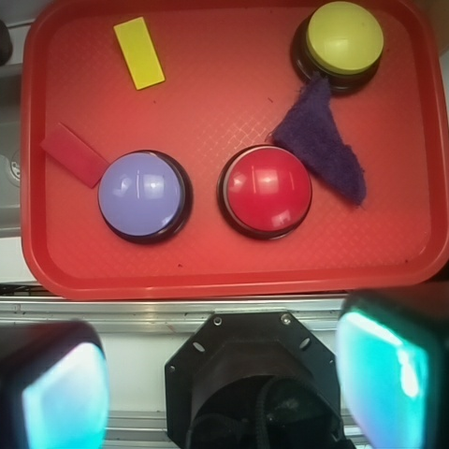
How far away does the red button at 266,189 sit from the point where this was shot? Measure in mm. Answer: 265mm.
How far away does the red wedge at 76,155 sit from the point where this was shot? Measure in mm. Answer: 285mm.
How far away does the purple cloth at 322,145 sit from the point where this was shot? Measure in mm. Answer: 280mm.
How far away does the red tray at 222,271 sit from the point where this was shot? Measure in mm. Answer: 291mm.
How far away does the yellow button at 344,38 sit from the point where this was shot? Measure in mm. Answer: 265mm.
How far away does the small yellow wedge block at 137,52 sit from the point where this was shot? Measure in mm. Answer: 290mm.
